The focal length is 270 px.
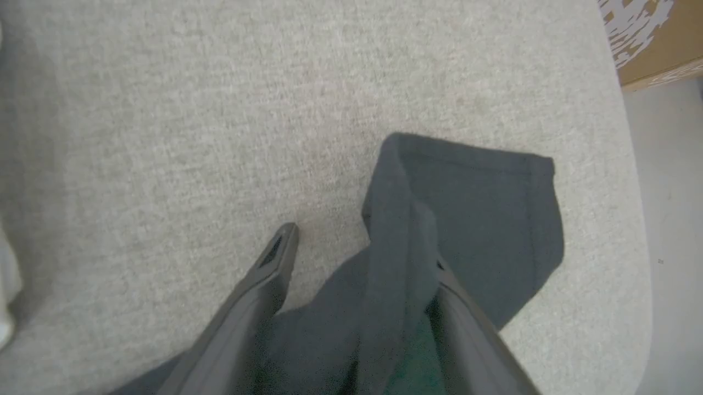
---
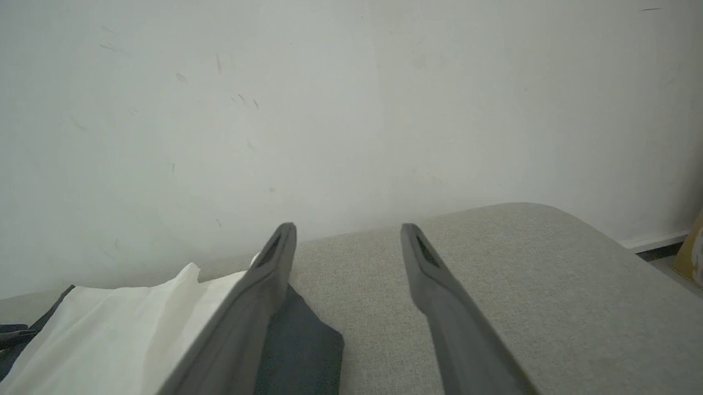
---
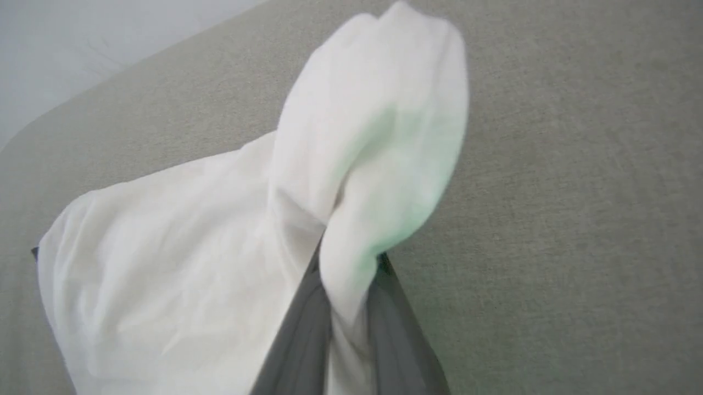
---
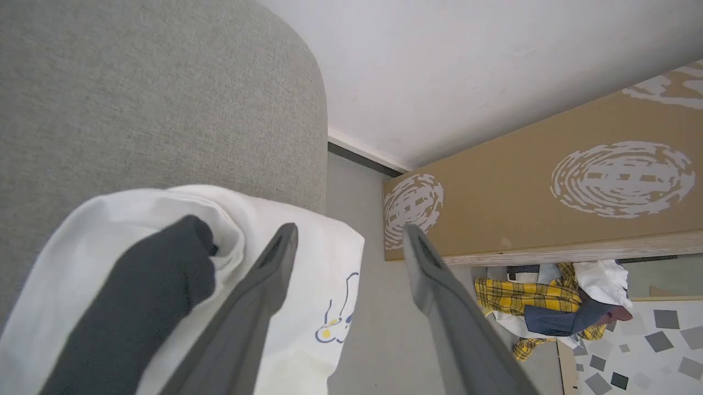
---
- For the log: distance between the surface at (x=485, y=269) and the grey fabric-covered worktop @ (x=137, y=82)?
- 1172 mm
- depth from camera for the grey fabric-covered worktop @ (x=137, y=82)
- 170 mm
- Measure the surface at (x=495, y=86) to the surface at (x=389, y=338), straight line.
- 633 mm
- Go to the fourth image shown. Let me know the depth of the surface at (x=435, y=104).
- 554 mm
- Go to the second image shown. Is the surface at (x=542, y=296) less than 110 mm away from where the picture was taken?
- no
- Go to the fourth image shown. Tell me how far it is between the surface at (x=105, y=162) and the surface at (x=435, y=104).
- 542 mm
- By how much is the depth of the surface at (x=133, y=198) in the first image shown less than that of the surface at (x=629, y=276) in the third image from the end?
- 163 mm
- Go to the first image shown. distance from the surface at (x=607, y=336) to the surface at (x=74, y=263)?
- 252 mm
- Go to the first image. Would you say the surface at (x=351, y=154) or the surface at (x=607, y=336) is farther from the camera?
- the surface at (x=607, y=336)
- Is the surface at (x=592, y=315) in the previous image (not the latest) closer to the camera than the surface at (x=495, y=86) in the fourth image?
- yes
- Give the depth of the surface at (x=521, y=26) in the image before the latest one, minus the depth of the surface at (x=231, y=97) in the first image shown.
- 85 mm
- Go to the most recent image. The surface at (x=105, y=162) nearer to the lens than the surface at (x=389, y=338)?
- yes
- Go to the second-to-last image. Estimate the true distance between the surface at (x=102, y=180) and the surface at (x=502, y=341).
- 368 mm
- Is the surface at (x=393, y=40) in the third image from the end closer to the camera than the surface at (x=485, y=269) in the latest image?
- yes
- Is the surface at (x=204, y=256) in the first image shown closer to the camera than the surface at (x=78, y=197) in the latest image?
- yes
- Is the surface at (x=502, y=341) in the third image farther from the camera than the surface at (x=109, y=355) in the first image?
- yes
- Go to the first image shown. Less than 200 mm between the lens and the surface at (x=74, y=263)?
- yes
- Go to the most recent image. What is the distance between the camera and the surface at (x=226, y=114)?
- 209 mm
